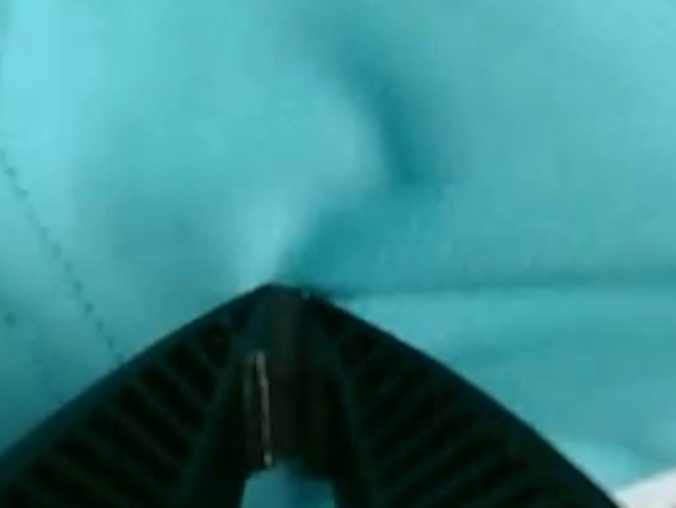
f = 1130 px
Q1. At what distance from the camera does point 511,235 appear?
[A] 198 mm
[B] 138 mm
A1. [B]

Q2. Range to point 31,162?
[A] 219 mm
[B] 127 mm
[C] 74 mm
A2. [B]

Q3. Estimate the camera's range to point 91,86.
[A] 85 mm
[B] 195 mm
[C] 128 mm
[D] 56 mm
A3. [C]

